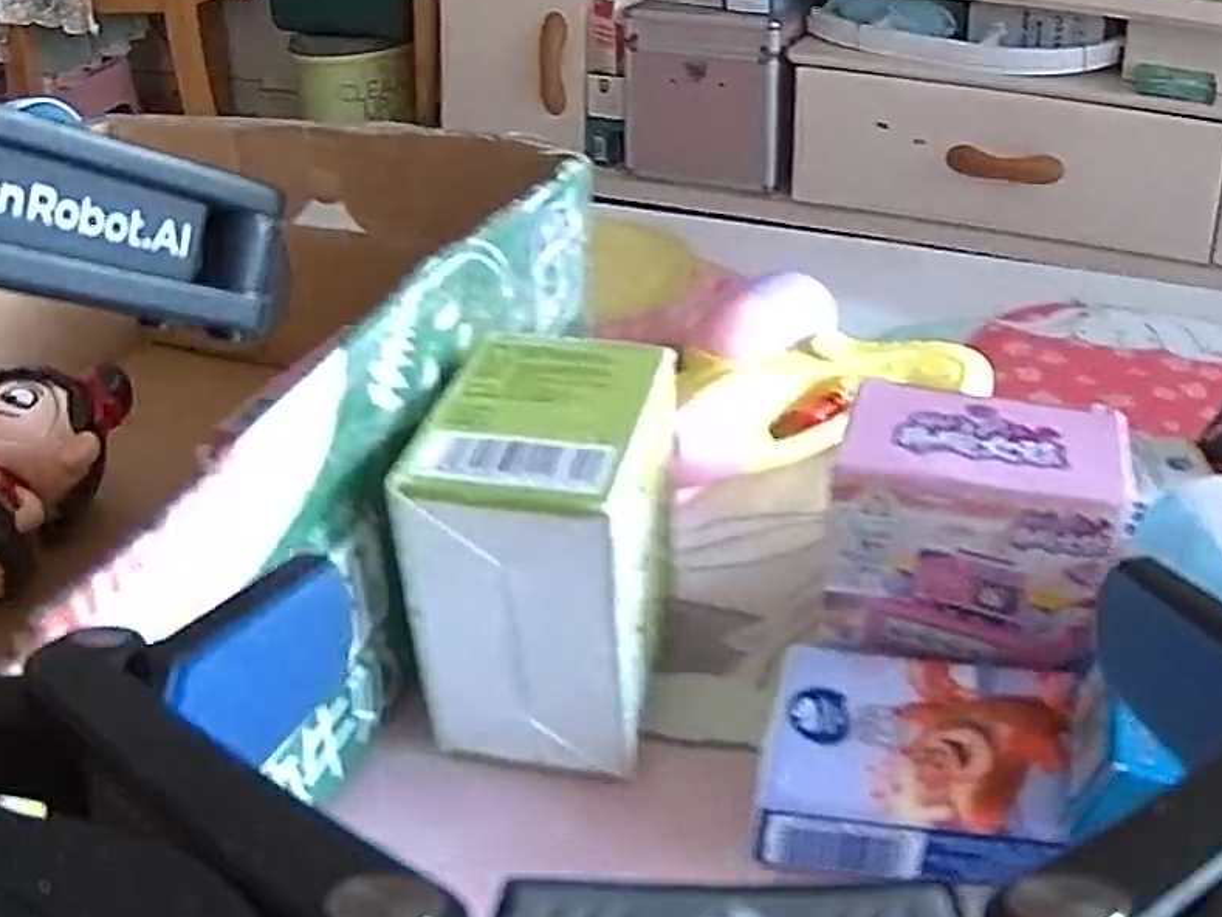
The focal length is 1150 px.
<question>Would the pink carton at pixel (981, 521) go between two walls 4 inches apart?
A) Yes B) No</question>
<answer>A</answer>
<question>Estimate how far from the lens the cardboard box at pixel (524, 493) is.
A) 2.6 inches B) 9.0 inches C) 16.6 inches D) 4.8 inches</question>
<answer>B</answer>
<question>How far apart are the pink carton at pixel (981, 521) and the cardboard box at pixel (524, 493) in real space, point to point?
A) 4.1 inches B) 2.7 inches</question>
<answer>A</answer>
